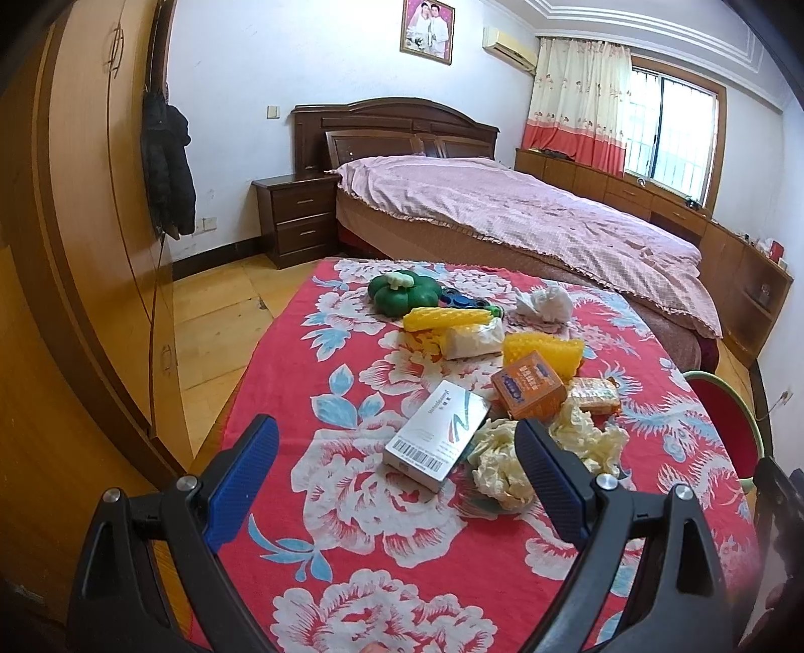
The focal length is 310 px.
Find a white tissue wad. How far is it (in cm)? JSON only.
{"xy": [470, 341], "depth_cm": 31.0}
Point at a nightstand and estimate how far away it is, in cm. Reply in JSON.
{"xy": [297, 205], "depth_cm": 157.1}
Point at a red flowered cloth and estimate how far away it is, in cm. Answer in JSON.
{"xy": [344, 556], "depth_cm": 15.8}
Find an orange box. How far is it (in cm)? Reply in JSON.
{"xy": [528, 386], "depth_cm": 22.5}
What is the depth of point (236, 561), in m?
0.141
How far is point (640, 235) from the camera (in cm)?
120.8
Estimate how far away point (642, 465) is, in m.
0.203
